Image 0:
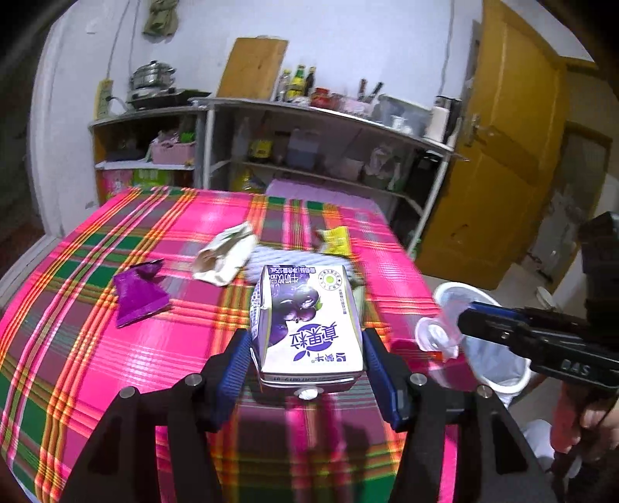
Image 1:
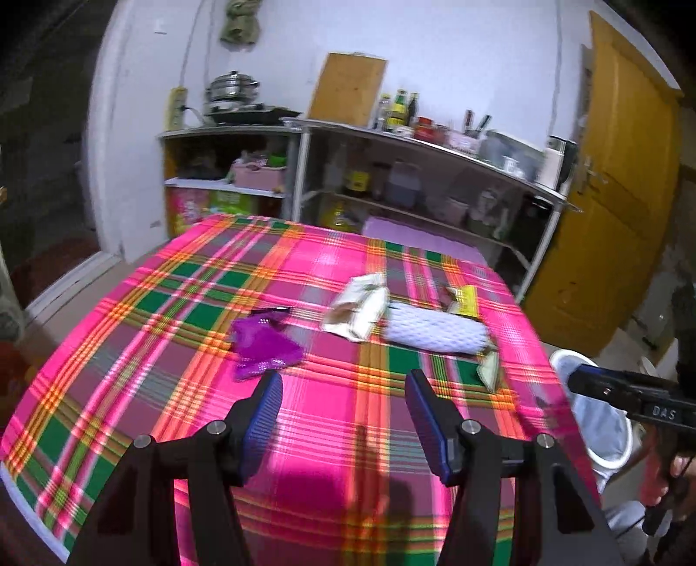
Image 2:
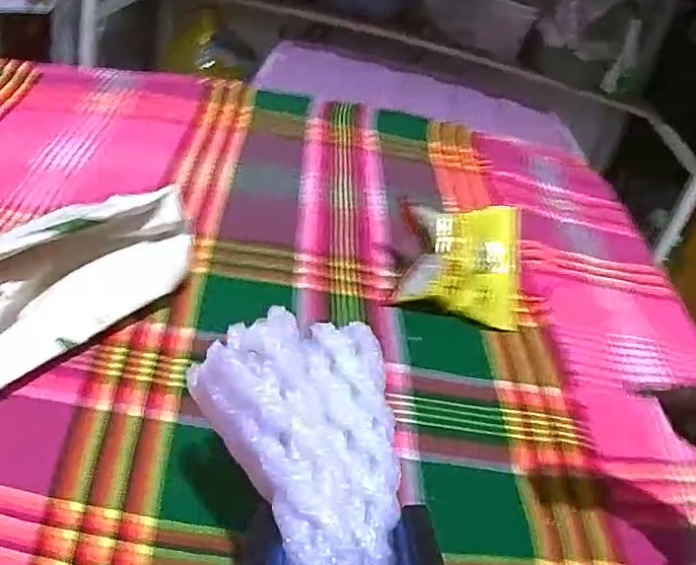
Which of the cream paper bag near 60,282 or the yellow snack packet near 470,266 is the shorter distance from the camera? cream paper bag
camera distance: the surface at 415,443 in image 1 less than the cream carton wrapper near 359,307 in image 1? yes
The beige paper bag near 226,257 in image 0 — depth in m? 0.263
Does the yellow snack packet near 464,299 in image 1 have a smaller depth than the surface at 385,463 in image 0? no
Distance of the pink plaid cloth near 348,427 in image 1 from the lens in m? 0.190
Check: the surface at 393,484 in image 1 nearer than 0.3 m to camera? yes
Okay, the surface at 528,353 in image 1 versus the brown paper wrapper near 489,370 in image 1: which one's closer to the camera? brown paper wrapper near 489,370 in image 1
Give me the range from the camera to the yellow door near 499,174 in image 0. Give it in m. 0.905
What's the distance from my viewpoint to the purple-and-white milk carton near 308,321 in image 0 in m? 0.122
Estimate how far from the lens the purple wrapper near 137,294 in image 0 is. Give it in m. 0.182
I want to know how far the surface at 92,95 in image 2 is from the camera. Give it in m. 0.351
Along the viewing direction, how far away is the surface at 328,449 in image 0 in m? 0.135
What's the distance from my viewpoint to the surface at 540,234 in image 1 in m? 1.015
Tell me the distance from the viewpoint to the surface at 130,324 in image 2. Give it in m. 0.210
